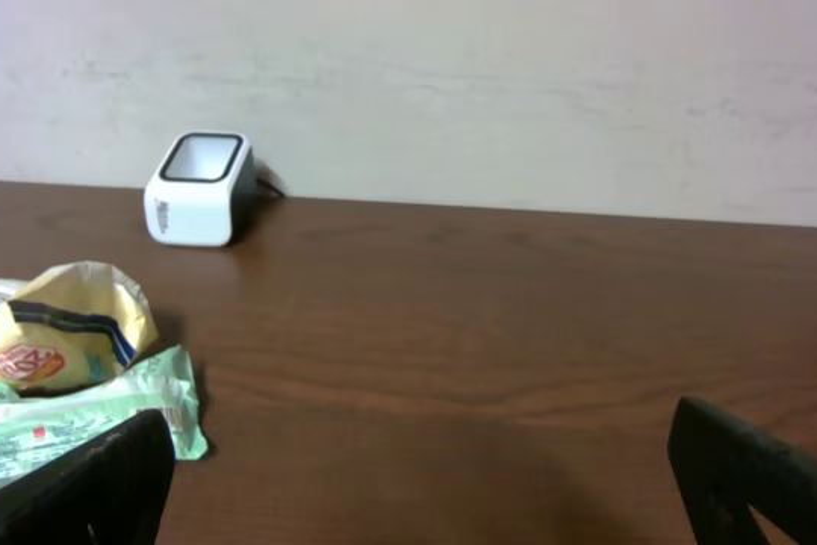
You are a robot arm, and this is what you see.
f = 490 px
Laterally, the green packet at pixel (26, 430) lies away from the gripper tips by 0.204 m left.
Along the gripper's pointing direction, the green packet at pixel (26, 430) lies ahead of the fingertips by 0.125 m.
